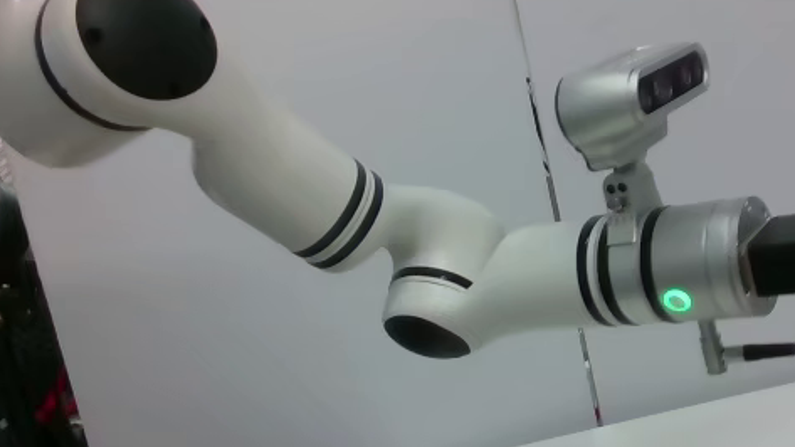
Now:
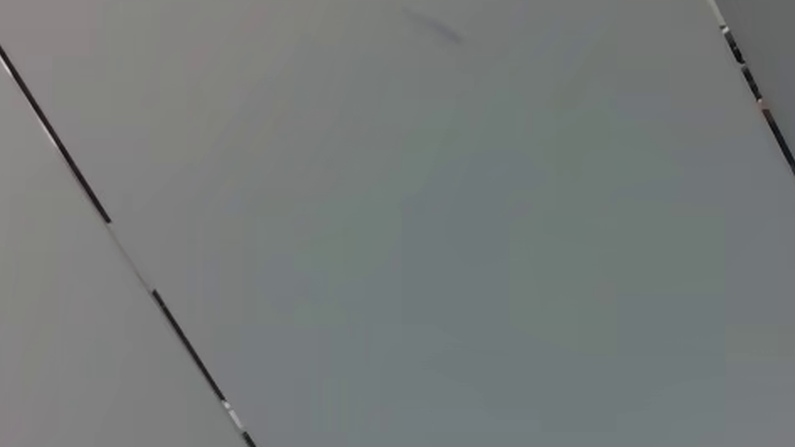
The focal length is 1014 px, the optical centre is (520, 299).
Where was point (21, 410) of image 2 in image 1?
[394, 40]
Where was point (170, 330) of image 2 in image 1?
[515, 17]
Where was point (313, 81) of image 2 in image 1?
out of view
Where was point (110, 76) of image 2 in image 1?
out of view
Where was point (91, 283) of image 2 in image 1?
out of view
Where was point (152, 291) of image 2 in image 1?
out of view
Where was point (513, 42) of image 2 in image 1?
out of view
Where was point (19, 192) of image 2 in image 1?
out of view
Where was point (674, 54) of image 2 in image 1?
out of view
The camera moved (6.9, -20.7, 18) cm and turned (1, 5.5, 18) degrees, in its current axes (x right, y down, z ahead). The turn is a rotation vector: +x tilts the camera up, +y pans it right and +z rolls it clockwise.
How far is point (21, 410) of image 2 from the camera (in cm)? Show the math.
Same point in image 1: (394, 40)
Lens distortion: small
With the camera's turn undone = (394, 40) rotated by (-1, -5.5, -18) degrees = (223, 121)
Disparity in y = 121 − 410 = -289 px
Pixels from centre = 121 − 299 = -178 px
Depth = (focal length × move down − pixels from centre × move ahead) ÷ disparity = (1014 × (-20.7) − (-178) × 18) ÷ (-289) = (-20989.8 − (-3204)) ÷ (-289) = -17785.8 ÷ (-289) = 61.5 cm
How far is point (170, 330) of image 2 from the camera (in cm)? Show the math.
Same point in image 1: (515, 17)
Lens distortion: small
With the camera's turn undone = (515, 17) rotated by (-1, -5.5, -18) degrees = (334, 64)
Disparity in y = 64 − 330 = -266 px
Pixels from centre = 64 − 299 = -235 px
Depth = (focal length × move down − pixels from centre × move ahead) ÷ disparity = (1014 × (-20.7) − (-235) × 18) ÷ (-266) = (-20989.8 − (-4230)) ÷ (-266) = -16759.8 ÷ (-266) = 63.0 cm
